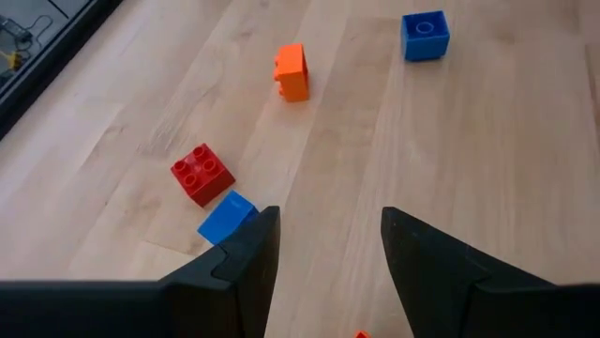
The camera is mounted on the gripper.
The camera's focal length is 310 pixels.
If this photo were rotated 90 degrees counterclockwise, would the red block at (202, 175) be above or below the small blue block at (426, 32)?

below

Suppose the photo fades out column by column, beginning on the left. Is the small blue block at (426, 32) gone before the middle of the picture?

no

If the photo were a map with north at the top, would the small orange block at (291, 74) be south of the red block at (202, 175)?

no

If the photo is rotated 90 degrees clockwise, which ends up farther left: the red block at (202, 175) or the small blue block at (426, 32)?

the red block

